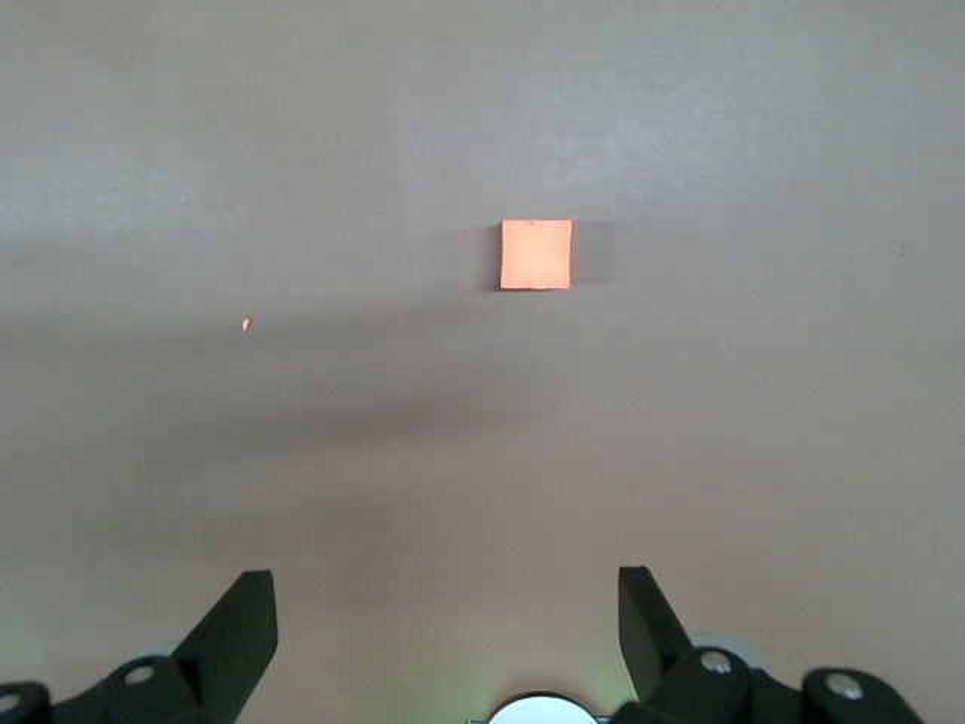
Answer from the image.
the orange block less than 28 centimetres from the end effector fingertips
No.

